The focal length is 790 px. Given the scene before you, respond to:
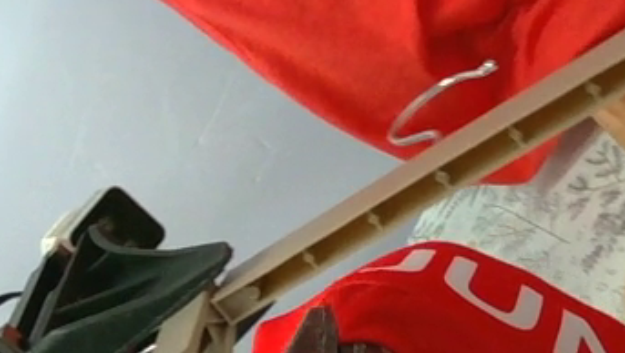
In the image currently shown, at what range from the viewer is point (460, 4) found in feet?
1.571

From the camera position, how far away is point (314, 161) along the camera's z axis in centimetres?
75.7

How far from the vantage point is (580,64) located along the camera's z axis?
0.810ft

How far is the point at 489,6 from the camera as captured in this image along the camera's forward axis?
479 millimetres

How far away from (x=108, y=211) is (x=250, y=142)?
1.127 feet

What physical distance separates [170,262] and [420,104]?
235mm

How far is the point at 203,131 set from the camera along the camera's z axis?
747 mm

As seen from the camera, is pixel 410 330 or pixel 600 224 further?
pixel 600 224

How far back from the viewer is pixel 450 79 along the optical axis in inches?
19.21

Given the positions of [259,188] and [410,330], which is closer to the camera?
[410,330]

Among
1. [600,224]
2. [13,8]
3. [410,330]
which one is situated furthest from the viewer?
[13,8]

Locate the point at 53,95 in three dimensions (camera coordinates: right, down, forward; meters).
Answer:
(-0.234, -0.073, 0.735)

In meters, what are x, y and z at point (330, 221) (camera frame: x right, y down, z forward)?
(0.007, 0.016, 0.275)

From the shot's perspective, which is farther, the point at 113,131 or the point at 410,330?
the point at 113,131

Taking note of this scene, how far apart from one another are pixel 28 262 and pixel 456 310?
0.696m

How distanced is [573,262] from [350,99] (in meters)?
0.172

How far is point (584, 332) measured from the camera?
0.499 feet

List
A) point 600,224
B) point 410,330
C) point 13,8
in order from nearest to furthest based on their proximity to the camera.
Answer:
point 410,330 < point 600,224 < point 13,8

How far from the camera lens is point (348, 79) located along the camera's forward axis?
19.67 inches

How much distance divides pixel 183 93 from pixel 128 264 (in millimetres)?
422

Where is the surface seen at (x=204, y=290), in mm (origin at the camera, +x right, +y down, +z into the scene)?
(-38, 41, 286)

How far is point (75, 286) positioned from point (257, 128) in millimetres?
424

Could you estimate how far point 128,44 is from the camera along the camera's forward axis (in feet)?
2.385
